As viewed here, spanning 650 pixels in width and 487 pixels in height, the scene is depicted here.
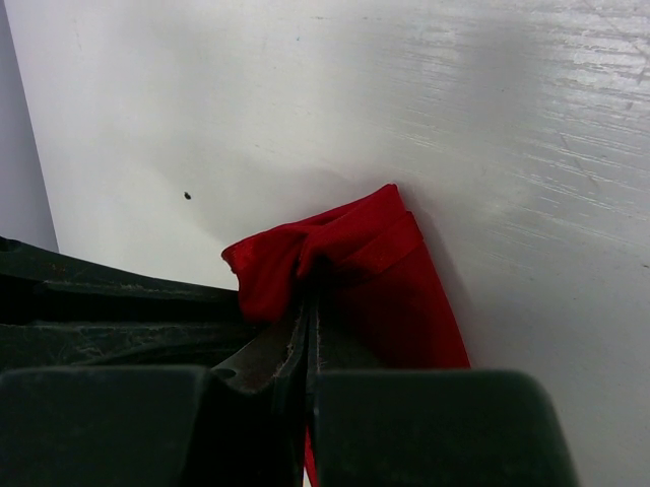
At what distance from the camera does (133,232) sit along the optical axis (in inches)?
11.96

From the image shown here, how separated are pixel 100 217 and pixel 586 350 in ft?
1.251

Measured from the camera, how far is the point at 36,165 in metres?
0.495

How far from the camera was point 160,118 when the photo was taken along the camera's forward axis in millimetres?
221

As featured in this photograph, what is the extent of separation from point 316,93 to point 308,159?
0.023 m

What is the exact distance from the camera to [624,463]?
93 mm

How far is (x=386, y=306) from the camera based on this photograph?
12.0 centimetres

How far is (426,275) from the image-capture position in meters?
0.114

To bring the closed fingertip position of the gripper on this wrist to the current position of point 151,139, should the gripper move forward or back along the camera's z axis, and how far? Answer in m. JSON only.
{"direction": "forward", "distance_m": 0.088}

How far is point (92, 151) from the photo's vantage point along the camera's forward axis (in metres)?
0.327

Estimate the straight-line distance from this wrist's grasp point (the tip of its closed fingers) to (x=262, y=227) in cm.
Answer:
4.5

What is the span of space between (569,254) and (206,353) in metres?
0.096

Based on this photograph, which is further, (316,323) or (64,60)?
(64,60)

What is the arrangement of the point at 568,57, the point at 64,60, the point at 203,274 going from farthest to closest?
1. the point at 64,60
2. the point at 203,274
3. the point at 568,57

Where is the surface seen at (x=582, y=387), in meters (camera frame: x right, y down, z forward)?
(0.061, 0.034, 0.095)

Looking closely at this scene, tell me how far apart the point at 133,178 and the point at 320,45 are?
0.648 ft

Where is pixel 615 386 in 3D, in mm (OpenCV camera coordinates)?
(66, 32, 90)

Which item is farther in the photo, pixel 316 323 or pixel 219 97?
pixel 219 97

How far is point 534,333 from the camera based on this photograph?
0.101 metres

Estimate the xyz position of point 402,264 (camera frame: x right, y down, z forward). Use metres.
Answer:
(0.022, 0.005, 0.115)

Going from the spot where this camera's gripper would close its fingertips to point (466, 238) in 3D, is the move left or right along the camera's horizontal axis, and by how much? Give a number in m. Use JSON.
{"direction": "right", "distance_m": 0.043}

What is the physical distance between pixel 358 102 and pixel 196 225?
0.438ft

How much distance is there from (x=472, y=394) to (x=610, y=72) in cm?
7.7

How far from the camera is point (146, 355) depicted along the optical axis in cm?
10.3

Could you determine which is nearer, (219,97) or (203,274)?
(219,97)

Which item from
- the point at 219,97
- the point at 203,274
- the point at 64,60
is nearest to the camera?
the point at 219,97

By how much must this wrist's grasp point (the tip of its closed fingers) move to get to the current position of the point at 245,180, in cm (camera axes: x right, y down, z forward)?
(-3.1, -4.8, 2.8)
